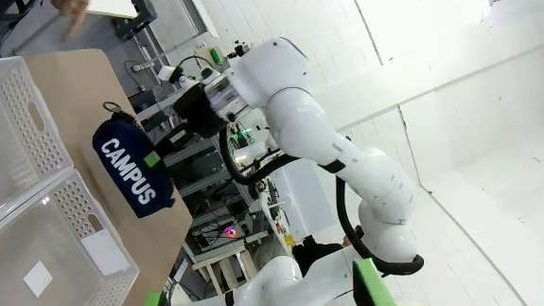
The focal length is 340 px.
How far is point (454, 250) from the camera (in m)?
2.313
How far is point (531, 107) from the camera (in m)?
3.052
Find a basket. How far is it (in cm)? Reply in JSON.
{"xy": [44, 281], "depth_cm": 43.6}
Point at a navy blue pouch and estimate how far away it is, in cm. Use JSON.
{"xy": [127, 152], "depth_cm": 63.0}
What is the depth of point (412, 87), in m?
3.253
